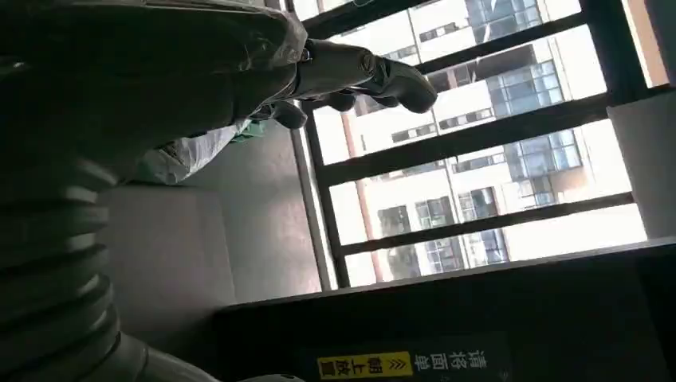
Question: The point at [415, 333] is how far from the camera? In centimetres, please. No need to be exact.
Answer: Maybe 30 centimetres.

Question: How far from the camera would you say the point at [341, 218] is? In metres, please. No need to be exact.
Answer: Roughly 2.38 metres from the viewpoint.

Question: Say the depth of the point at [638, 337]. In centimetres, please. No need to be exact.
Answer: I'd estimate 25 centimetres.

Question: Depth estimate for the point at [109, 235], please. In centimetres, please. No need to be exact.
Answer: Depth: 28 centimetres.

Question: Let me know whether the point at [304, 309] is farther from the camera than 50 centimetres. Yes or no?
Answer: no

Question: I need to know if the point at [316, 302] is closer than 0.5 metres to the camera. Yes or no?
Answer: yes

